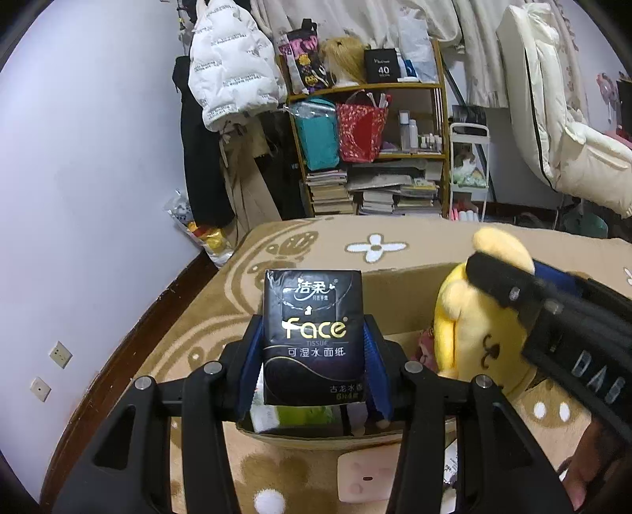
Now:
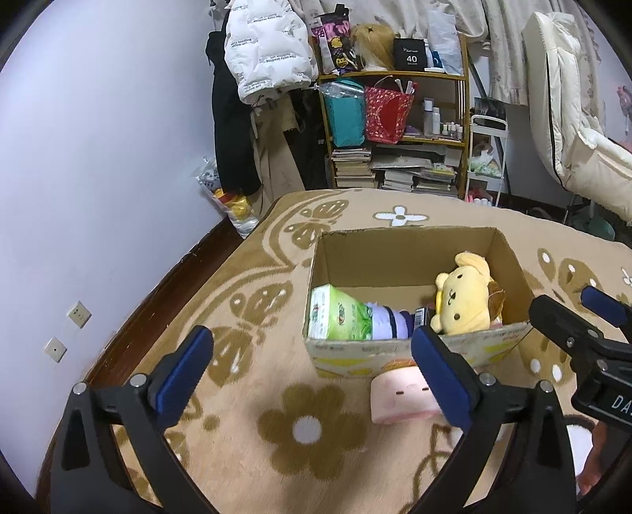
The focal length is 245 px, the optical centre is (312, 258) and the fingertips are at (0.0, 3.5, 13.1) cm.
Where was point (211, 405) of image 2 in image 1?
[173, 469]
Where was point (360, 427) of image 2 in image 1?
[328, 502]
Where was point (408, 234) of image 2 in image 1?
[377, 280]
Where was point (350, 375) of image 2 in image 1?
[314, 450]
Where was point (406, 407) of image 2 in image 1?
[374, 493]
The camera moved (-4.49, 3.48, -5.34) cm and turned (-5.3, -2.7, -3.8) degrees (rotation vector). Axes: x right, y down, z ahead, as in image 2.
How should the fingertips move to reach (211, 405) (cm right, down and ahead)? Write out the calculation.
Same point in image 1: (173, 469)
Lens distortion: too large to triangulate
Depth ≈ 25.6 cm
Right of the camera ≈ -13.2 cm
Down from the camera ≈ 19.1 cm
Offset = (right, down, depth) − fingertips = (-13.2, 19.1, 25.6) − (0.0, 3.5, 13.1) = (-13.2, 15.6, 12.5) cm
Between the fingers? no
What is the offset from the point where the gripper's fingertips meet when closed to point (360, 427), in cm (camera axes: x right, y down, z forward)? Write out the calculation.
Same point in image 1: (328, 502)
Lens distortion: too large to triangulate
Depth ≈ 21.8 cm
Right of the camera ≈ 5.3 cm
Down from the camera ≈ 18.6 cm
Offset = (right, down, depth) − fingertips = (5.3, 18.6, 21.8) − (0.0, 3.5, 13.1) = (5.3, 15.1, 8.7) cm
Between the fingers? no
